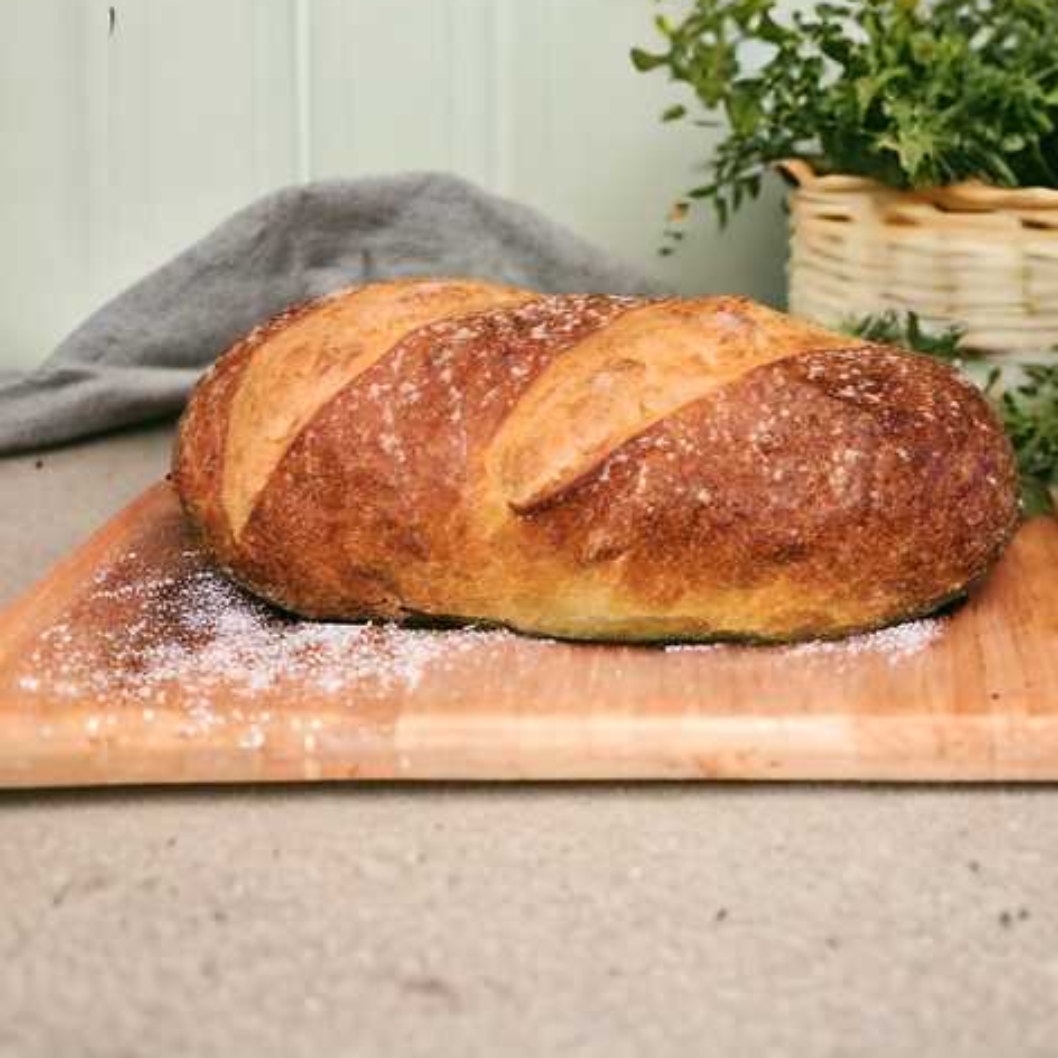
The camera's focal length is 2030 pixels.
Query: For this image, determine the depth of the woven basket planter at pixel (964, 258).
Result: The depth is 82.5 centimetres.
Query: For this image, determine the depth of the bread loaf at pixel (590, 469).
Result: The depth is 67.1 centimetres.
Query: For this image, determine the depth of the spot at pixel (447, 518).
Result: The depth is 67.7 centimetres.
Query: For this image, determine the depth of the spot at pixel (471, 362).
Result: The depth is 70.0 centimetres.
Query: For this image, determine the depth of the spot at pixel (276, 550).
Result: The depth is 69.0 centimetres.
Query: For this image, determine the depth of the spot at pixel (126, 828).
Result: The depth is 60.1 centimetres.
